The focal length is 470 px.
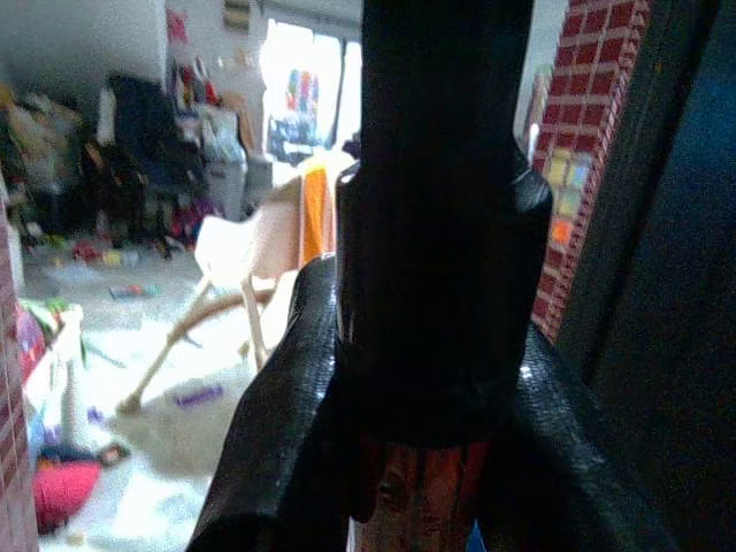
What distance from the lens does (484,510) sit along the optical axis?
0.064 m

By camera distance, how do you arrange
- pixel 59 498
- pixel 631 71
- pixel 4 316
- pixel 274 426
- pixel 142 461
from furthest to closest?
pixel 142 461
pixel 59 498
pixel 631 71
pixel 4 316
pixel 274 426

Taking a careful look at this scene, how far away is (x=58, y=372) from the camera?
96.7 cm

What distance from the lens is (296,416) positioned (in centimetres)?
5.6

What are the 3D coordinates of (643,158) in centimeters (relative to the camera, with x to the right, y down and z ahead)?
(46.9, -20.4, 81.8)

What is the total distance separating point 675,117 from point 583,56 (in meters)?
0.188

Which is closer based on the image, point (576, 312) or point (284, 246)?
point (576, 312)

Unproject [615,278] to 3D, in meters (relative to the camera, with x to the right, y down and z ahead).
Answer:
(0.445, 0.007, 0.866)

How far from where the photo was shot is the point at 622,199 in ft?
2.692

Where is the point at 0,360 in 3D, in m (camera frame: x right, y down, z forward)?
(-0.483, 0.110, 0.606)

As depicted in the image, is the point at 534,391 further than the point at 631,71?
No

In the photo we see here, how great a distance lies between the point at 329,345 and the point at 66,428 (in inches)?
55.31

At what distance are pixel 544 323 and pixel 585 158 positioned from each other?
308 mm

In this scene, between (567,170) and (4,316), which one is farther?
(567,170)

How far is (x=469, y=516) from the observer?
0.067 m

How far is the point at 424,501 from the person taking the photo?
0.210 feet

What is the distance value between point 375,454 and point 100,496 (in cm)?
131.5

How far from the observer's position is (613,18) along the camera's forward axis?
0.790 meters

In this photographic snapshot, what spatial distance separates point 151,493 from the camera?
112.4 centimetres

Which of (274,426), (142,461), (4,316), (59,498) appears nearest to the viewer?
(274,426)

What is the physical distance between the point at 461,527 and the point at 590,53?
0.934 metres

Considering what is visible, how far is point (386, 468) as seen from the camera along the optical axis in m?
0.062
